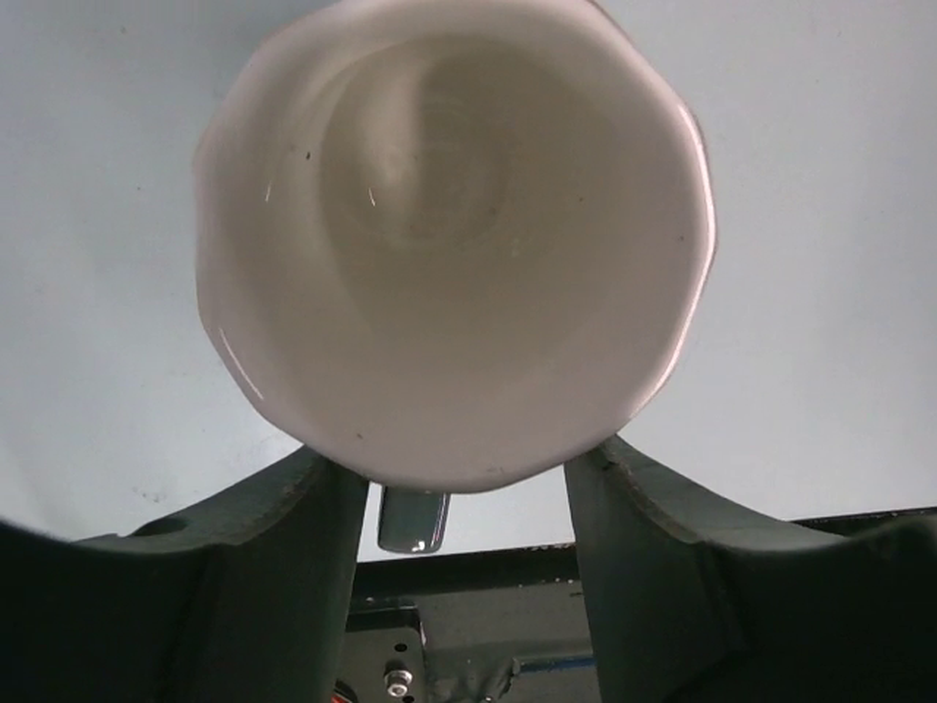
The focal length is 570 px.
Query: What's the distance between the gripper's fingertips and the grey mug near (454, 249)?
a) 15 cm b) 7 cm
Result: b
